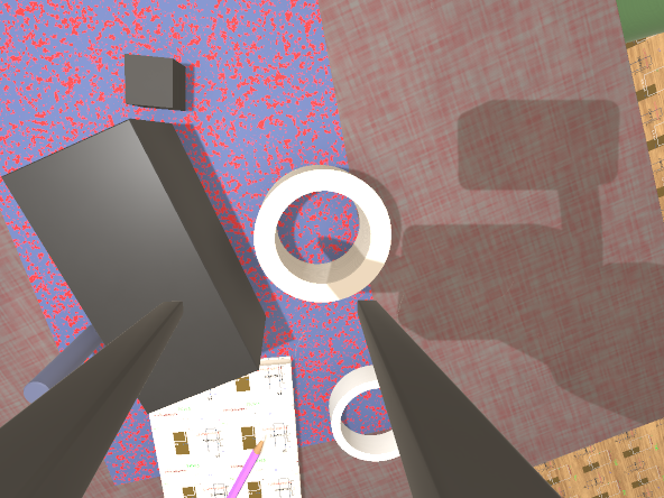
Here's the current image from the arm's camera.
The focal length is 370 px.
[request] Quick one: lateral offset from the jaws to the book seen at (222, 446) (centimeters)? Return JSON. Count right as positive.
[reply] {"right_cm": -7}
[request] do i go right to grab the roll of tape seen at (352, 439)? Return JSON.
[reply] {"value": true}
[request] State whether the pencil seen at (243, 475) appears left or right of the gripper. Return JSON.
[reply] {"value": "left"}
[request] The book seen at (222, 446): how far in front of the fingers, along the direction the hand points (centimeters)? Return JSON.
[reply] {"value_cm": 18}
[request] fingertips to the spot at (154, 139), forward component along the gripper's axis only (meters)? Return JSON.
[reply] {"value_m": 0.14}
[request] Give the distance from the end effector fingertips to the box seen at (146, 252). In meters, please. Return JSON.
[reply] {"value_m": 0.15}
